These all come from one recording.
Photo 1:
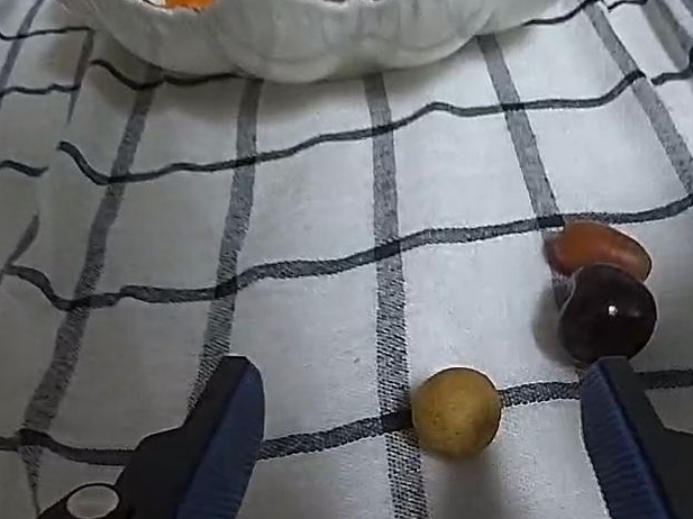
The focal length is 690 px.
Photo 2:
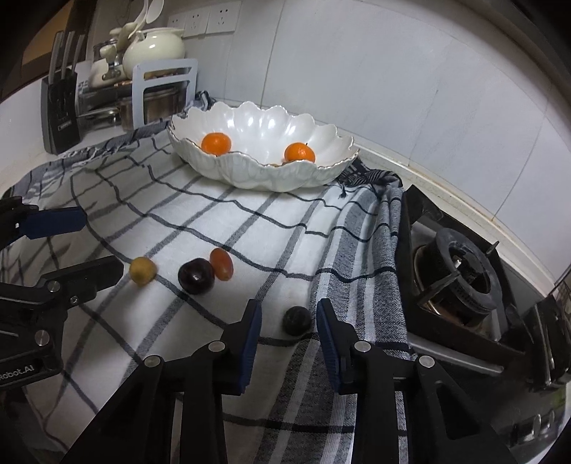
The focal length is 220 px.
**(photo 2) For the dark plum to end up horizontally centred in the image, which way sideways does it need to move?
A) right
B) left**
A

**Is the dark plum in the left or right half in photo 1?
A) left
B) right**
B

